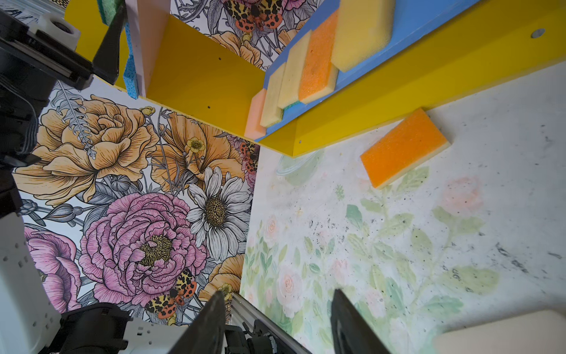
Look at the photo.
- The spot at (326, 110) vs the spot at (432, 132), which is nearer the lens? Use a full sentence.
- Out of the spot at (326, 110) and the spot at (432, 132), closest to the camera is the spot at (432, 132).
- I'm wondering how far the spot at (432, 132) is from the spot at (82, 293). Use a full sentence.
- In the real scene, the spot at (82, 293) and the spot at (432, 132) are separated by 0.89 meters, point to point.
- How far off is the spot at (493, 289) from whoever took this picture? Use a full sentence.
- In this image, the depth of the spot at (493, 289) is roughly 0.22 meters.
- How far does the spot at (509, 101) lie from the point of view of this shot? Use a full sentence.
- The camera sees the spot at (509, 101) at a depth of 0.24 meters.
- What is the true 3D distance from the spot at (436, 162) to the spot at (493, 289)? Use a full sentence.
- The Euclidean distance from the spot at (436, 162) to the spot at (493, 289) measures 0.16 meters.
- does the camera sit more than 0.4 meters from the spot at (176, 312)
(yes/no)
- yes
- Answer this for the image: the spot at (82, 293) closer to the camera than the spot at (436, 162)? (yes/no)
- no
